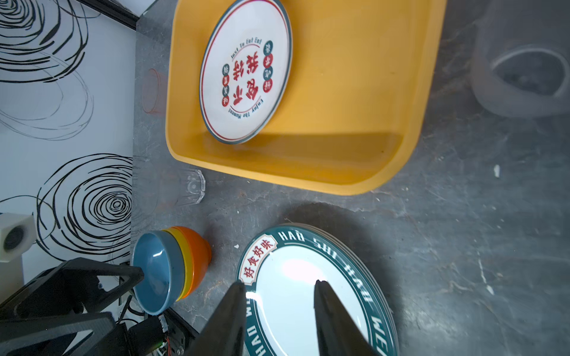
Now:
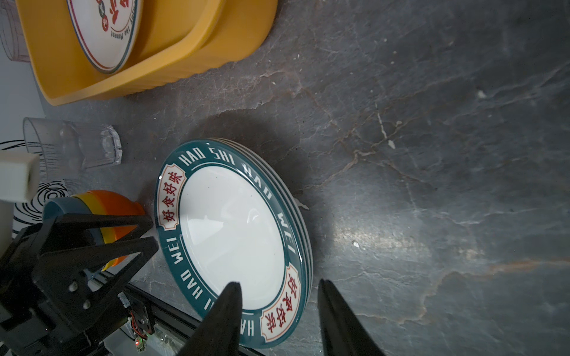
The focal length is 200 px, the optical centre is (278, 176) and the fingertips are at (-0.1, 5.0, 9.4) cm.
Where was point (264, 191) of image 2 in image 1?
[363, 293]
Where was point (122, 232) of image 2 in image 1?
[198, 271]
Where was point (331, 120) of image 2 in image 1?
[431, 249]
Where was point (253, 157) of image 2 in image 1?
[358, 263]
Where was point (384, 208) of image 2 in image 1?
[475, 341]
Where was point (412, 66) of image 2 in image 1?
[519, 237]
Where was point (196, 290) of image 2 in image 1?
[259, 349]
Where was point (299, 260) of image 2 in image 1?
out of view
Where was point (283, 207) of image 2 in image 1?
[381, 314]
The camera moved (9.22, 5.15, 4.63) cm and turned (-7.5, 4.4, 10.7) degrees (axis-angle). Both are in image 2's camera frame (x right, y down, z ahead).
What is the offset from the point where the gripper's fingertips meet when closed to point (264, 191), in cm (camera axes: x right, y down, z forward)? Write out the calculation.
Same point in image 1: (363, 293)
Lens distortion: small
Without the rotation = (363, 293) rotated by (7.5, -4.4, -10.7) degrees = (357, 243)
Parallax in x = 357 - 264 = 93 px
Pixels from centre = 357 - 278 = 79 px
Depth = (focal length * move right - pixels from centre * move ahead) / parallax = (200 * 9.22 - 79 * 4.63) / 93 = (1844 - 365.77) / 93 = 1478.23 / 93 = 15.9 cm
Right of the camera = (x - centre x) * depth / focal length = (264 - 278) * 15.9 / 200 = -1.1 cm
Down from the camera = (y - centre y) * depth / focal length = (191 - 176) * 15.9 / 200 = 1.2 cm
Offset = (right, down, depth) - fingertips = (-1.1, 1.2, 15.9) - (-0.1, 5.0, 9.4) = (-1.0, -3.8, 6.5) cm
Would closing now pinch that exact spot? no
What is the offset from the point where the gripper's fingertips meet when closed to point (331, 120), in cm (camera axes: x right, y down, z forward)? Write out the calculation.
Same point in image 1: (431, 249)
Lens distortion: small
Without the rotation = (431, 249) rotated by (7.5, -4.4, -10.7) degrees = (412, 192)
Parallax in x = 412 - 331 = 81 px
Pixels from centre = 412 - 278 = 134 px
Depth = (focal length * move right - pixels from centre * move ahead) / parallax = (200 * 9.22 - 134 * 4.63) / 81 = (1844 - 620.42) / 81 = 1223.58 / 81 = 15.1 cm
Right of the camera: about 4.1 cm
Down from the camera: about -4.0 cm
Offset = (right, down, depth) - fingertips = (4.1, -4.0, 15.1) - (-0.1, 5.0, 9.4) = (4.2, -9.0, 5.7) cm
Would closing now pinch that exact spot? no
